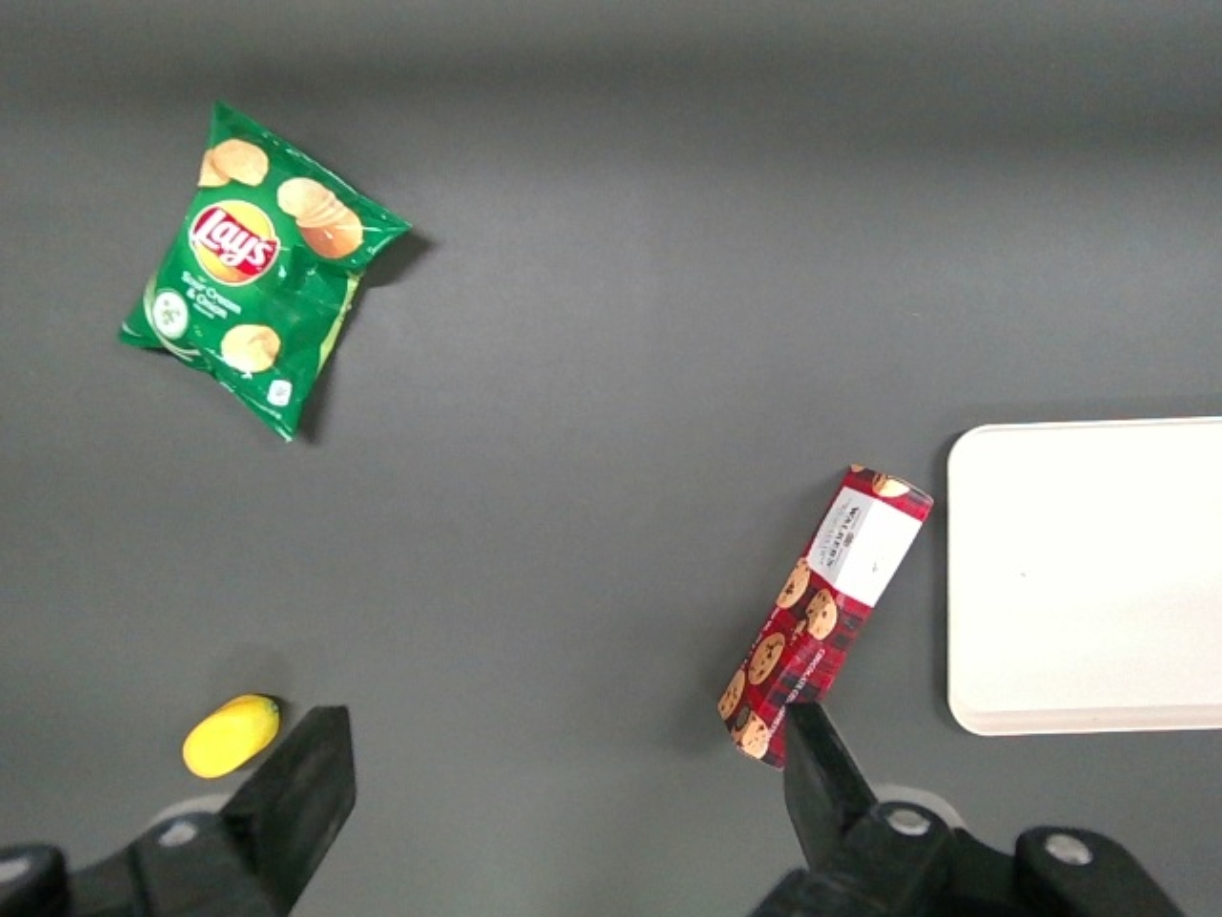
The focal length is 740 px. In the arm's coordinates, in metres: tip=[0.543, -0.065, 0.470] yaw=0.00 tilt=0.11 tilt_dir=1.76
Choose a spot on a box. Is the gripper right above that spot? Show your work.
Box: at (825, 614)
Where the gripper would land: (611, 503)
Gap right in the image ≈ 0.156 m
Gap up in the image ≈ -0.075 m
Image right, in the arm's axes = (cos(yaw), sin(yaw)) = (cos(0.00), sin(0.00)) = (1.000, 0.000)
Image up, in the arm's axes = (-sin(yaw), cos(yaw)) = (0.000, 1.000)
Move = gap right * image right + gap up * image up = 0.156 * (1.000, 0.000) + (-0.075) * (0.000, 1.000) = (0.156, -0.075) m
Target = tip + move = (0.543, -0.065) + (0.156, -0.075) = (0.699, -0.140) m
Length of the move = sqrt(0.156^2 + (-0.075)^2) = 0.173 m
Lined up (within 0.02 m)? 0.173 >= 0.02, so no
